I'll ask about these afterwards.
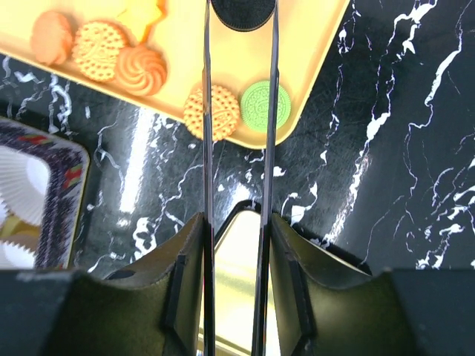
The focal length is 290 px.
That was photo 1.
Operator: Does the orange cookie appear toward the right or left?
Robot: left
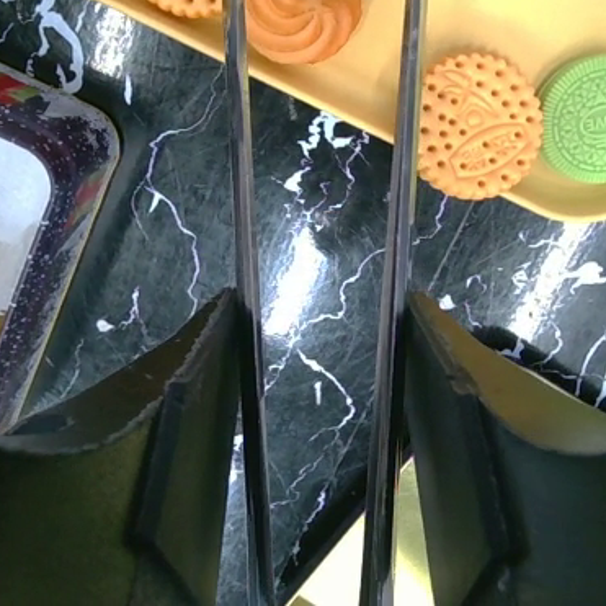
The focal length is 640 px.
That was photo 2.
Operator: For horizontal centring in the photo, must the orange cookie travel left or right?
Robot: left
